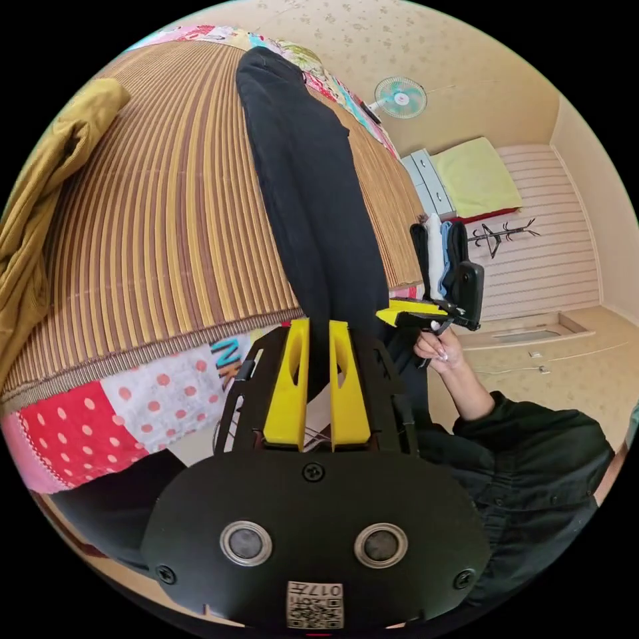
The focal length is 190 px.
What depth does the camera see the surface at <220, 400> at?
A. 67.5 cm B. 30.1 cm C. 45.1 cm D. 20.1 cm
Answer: D. 20.1 cm
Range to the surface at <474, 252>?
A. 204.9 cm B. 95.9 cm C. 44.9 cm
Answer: A. 204.9 cm
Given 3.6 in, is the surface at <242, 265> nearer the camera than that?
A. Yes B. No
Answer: B. No
